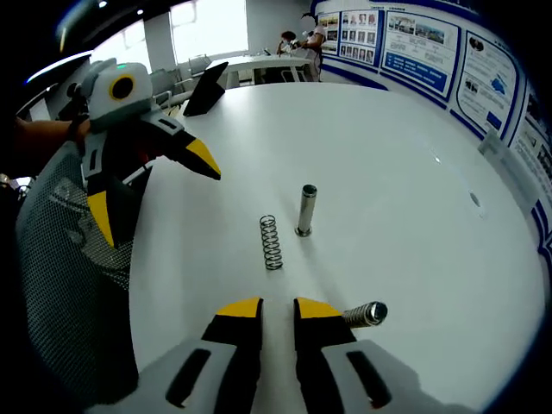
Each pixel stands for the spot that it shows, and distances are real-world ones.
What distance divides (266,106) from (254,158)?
229 millimetres

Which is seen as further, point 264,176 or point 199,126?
point 199,126

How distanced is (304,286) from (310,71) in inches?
98.24

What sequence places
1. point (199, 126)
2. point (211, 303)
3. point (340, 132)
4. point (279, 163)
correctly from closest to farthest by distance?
point (211, 303) < point (279, 163) < point (340, 132) < point (199, 126)

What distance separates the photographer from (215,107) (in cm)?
41.9

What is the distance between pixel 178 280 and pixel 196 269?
0.02m

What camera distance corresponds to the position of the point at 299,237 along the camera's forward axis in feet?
0.59

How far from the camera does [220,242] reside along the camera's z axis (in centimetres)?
17.6

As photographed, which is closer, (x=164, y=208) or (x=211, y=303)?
(x=211, y=303)

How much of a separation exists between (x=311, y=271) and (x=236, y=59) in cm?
292.8

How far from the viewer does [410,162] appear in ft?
0.87

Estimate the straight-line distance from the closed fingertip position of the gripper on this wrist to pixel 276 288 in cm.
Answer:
2.5

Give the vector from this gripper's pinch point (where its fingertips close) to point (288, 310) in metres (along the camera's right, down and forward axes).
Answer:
(0.003, 0.021, 0.011)

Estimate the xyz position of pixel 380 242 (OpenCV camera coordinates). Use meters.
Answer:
(0.109, 0.033, 0.173)

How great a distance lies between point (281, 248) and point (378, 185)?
163 millimetres

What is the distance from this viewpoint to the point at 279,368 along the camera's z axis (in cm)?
10.5

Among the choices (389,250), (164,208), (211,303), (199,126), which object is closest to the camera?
(211,303)

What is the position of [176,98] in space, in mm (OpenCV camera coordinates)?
(-1270, -1397, 1650)

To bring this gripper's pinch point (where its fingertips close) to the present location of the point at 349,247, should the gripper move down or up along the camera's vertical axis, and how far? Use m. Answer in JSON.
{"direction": "up", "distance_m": 0.026}

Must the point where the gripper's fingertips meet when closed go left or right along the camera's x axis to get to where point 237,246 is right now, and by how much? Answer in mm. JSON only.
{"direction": "left", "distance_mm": 45}

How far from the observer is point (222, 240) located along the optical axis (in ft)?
0.58

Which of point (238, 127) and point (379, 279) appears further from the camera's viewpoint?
point (238, 127)

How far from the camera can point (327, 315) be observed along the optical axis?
7.6cm

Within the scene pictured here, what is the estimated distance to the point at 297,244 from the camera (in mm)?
175

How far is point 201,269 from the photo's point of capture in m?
0.16

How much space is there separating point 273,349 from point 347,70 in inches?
146.72

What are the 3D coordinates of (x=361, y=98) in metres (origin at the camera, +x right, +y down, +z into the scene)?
(0.282, -0.390, 0.490)
